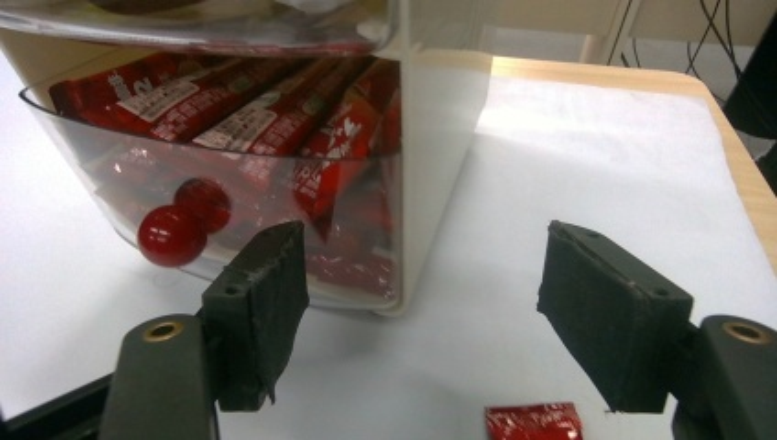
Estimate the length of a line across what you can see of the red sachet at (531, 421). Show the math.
Real size ≈ 2.7 cm
Opposite edges: (486, 421), (580, 421)
Size in the image = 580 - 486 = 94 px
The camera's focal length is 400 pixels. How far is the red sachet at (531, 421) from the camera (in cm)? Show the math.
Depth = focal length * real size / size in the image = 400 * 2.7 / 94 = 11.5 cm
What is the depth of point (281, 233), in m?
0.087
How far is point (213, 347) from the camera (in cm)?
6.5
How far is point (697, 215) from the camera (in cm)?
19.0
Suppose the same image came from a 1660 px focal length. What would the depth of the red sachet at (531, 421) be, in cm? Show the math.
Depth = focal length * real size / size in the image = 1660 * 2.7 / 94 = 47.7 cm
